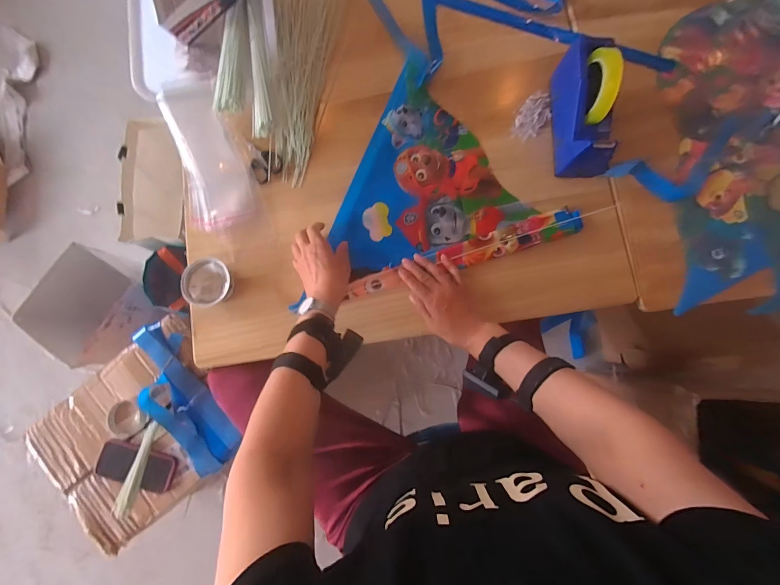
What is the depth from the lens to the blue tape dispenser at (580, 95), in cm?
60.1
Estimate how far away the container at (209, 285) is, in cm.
60.9
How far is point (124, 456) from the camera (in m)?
0.774
